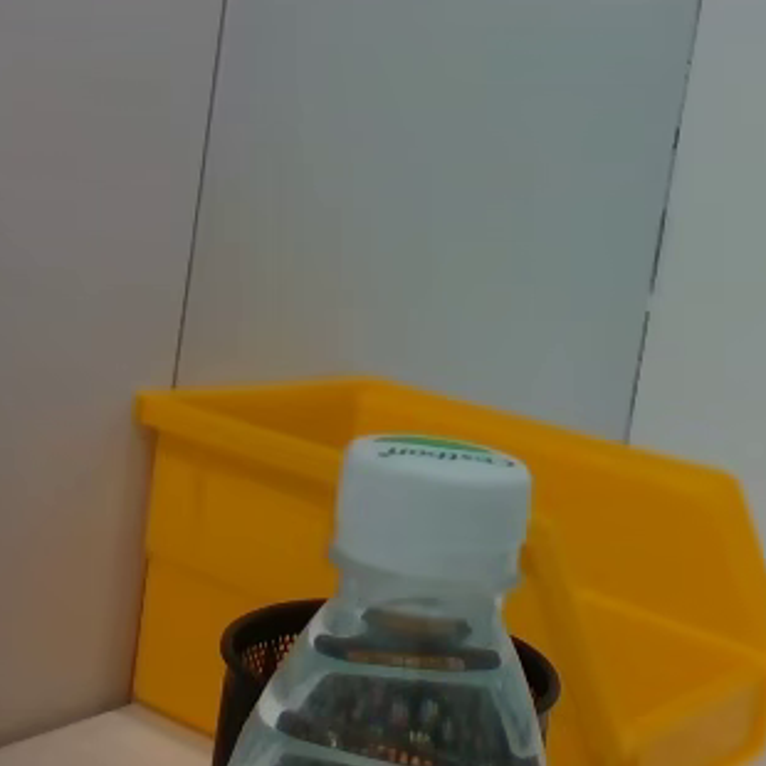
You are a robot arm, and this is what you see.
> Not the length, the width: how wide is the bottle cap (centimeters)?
3.0
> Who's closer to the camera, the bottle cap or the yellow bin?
bottle cap
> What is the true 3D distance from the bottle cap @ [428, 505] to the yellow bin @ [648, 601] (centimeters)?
37.2
